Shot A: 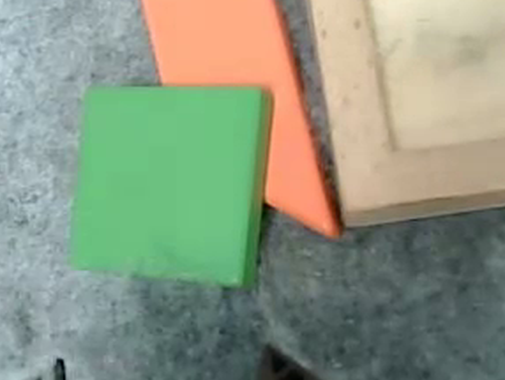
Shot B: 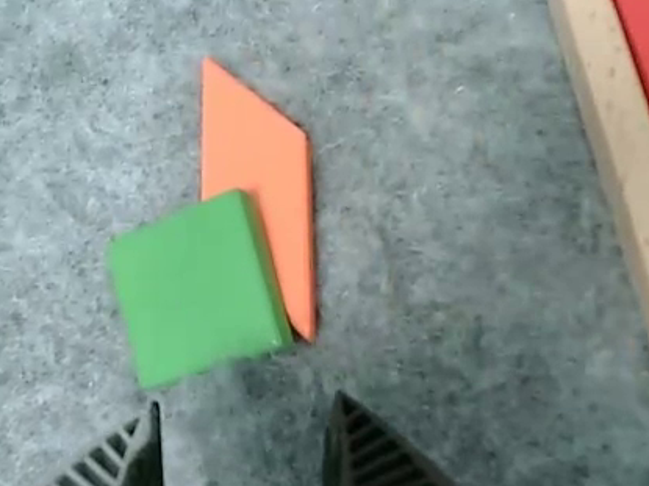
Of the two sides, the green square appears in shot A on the left.
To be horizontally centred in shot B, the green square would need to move right.
